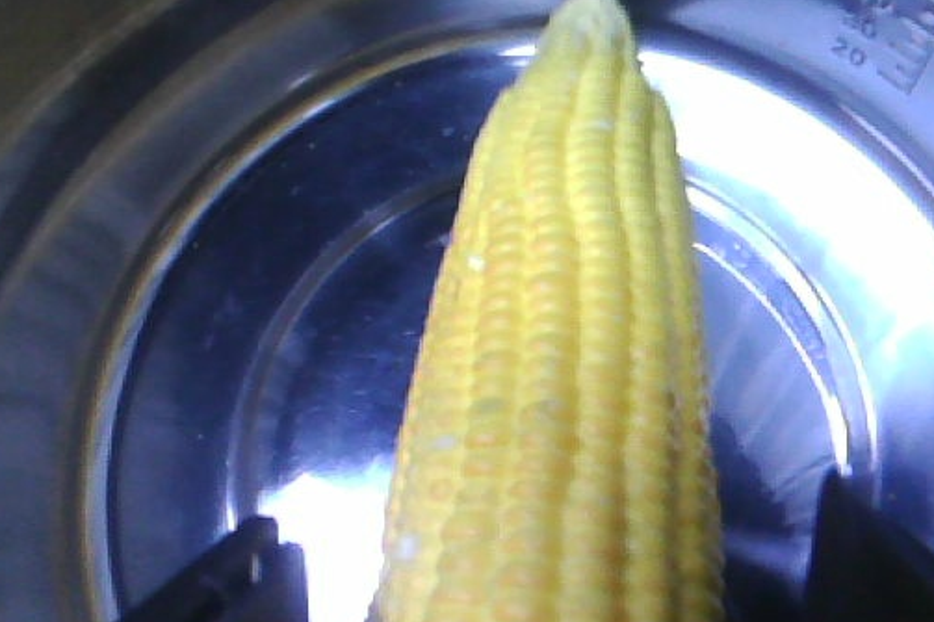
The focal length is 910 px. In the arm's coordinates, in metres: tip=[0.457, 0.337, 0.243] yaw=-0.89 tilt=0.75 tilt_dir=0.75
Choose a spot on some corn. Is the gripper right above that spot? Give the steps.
Corn: at (561, 511)
Going straight down, the gripper lands at: (558, 574)
Gap right in the image ~ 0.002 m
Gap up in the image ~ 0.004 m
Image right, in the arm's axes = (cos(yaw), sin(yaw)) = (cos(-0.89), sin(-0.89)) = (0.629, -0.777)
Image up, in the arm's axes = (-sin(yaw), cos(yaw)) = (0.777, 0.629)
Move = gap right * image right + gap up * image up = 0.002 * (0.629, -0.777) + 0.004 * (0.777, 0.629) = (0.004, 0.001) m
Goal = tip + move = (0.457, 0.337) + (0.004, 0.001) = (0.461, 0.338) m
Distance to move = sqrt(0.004**2 + 0.001**2) = 0.004 m
Lined up (within 0.02 m)? 0.004 < 0.02, so yes
